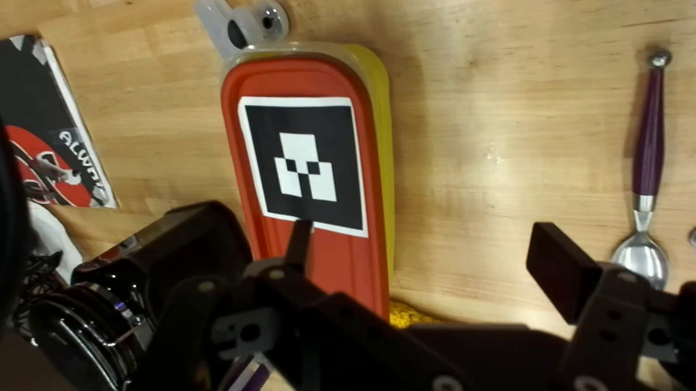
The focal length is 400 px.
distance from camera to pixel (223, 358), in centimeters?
10.5
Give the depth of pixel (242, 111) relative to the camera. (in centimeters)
28.0
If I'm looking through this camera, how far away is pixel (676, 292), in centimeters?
27.3
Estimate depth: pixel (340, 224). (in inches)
11.1
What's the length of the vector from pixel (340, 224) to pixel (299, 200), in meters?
0.035
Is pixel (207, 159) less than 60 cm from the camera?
yes
